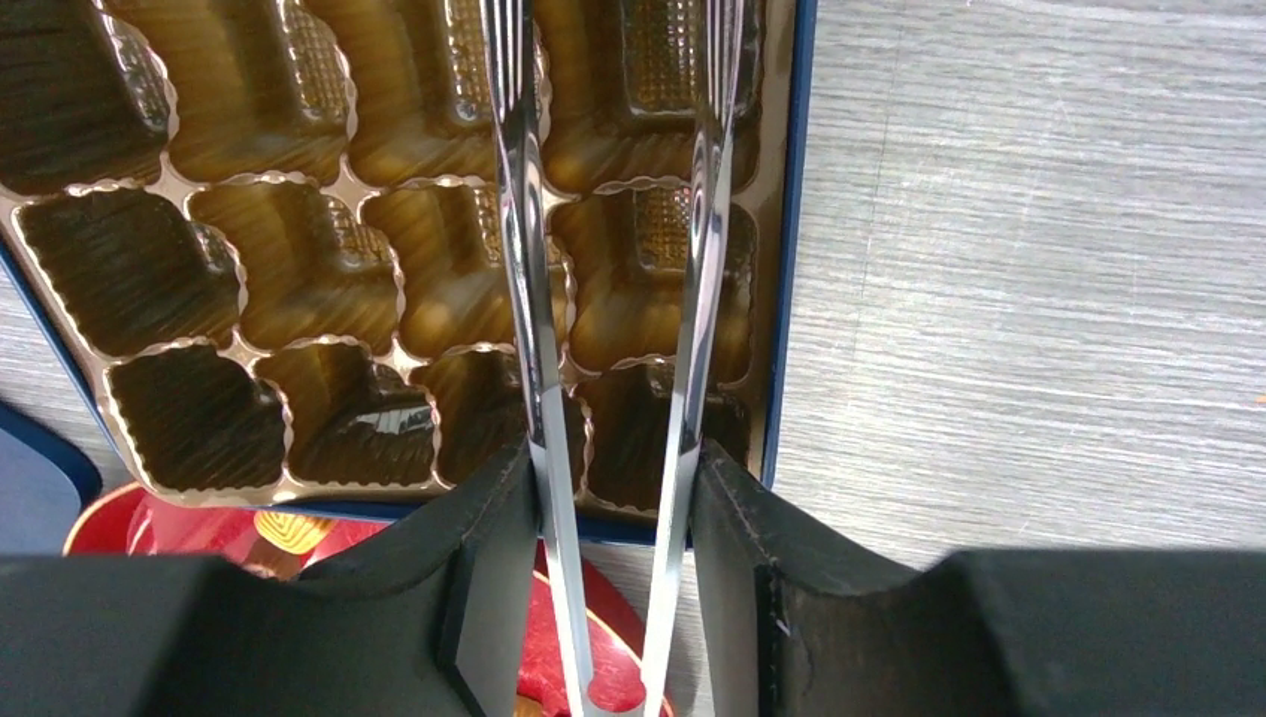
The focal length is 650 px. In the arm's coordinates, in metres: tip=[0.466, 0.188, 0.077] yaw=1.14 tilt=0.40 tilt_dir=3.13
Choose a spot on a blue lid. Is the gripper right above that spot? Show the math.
Blue lid: at (50, 478)
Where the gripper would land: (647, 332)
Error right in the image ≈ -0.277 m
Error up in the image ≈ -0.099 m
Image right, in the arm's axes = (cos(yaw), sin(yaw)) = (cos(1.14), sin(1.14)) = (0.418, 0.909)
Image up, in the arm's axes = (-sin(yaw), cos(yaw)) = (-0.909, 0.418)
Move = error right × image right + error up × image up = -0.277 × (0.418, 0.909) + (-0.099) × (-0.909, 0.418) = (-0.026, -0.293) m
New position = tip + move = (0.466, 0.188) + (-0.026, -0.293) = (0.440, -0.105) m
Length of the move = √((-0.026)² + (-0.293)²) = 0.294 m
Lined up (within 0.02 m)? 0.294 ≥ 0.02, so no
